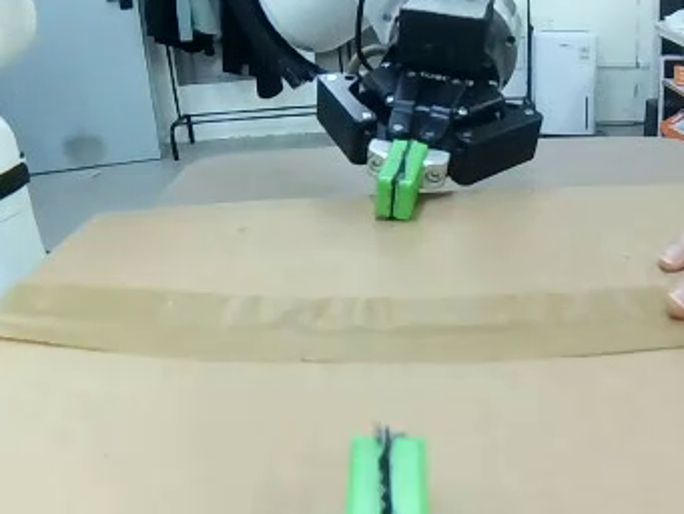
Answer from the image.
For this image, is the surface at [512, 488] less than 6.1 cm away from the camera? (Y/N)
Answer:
N
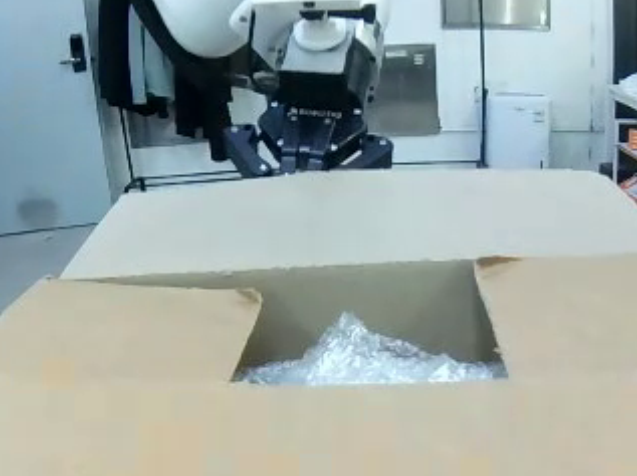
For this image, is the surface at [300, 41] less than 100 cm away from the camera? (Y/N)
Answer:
Y
